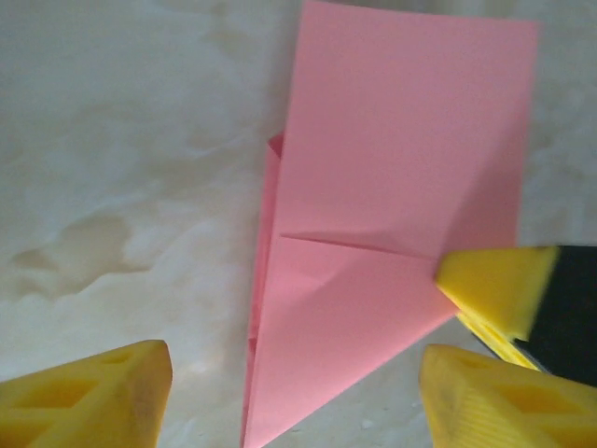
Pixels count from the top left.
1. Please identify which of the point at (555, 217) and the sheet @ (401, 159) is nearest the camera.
sheet @ (401, 159)
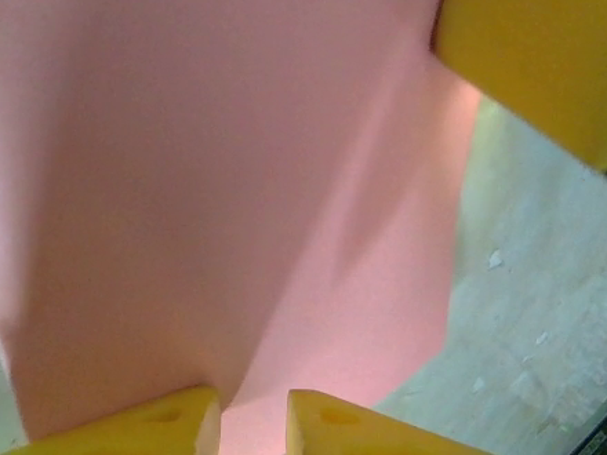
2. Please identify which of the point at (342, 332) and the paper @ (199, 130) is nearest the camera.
paper @ (199, 130)
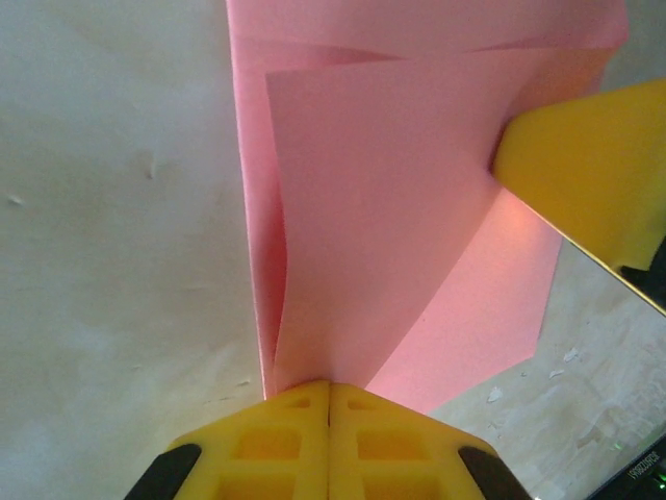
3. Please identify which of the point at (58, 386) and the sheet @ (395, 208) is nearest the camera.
point at (58, 386)
